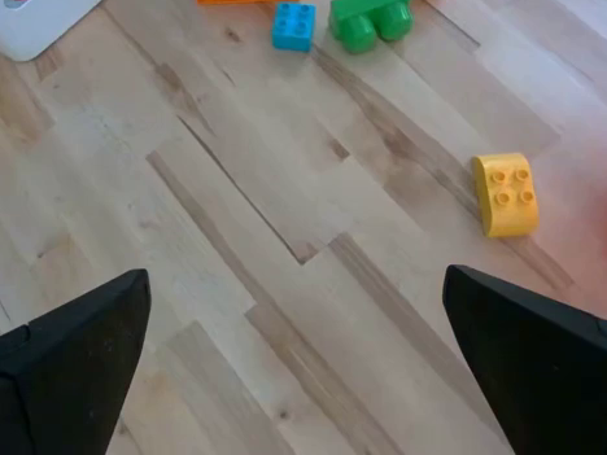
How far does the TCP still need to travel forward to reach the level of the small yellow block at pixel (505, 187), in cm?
I'd say 19.3 cm.
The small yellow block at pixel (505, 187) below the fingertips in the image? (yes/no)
No.
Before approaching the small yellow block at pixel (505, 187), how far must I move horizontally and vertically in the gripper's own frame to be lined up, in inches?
It's 6.2 in right and 1.1 in down.
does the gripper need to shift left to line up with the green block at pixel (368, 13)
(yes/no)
no
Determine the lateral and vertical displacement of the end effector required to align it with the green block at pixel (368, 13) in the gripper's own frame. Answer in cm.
Go 7.0 cm right and 9.1 cm up.
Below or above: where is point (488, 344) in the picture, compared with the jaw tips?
Point (488, 344) appears below the jaw tips in the picture.
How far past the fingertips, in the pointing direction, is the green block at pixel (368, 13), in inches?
Approx. 10.9 in.
